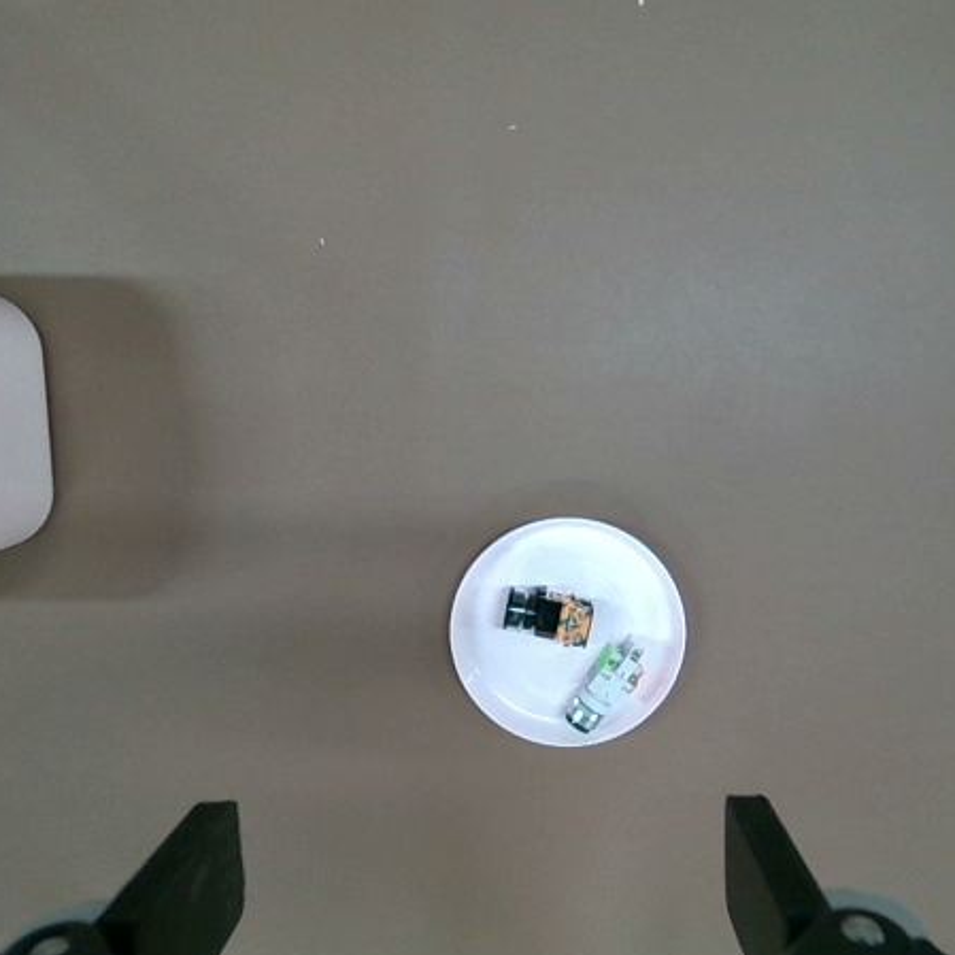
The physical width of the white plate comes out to 18.5 centimetres.
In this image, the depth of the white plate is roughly 66.5 centimetres.
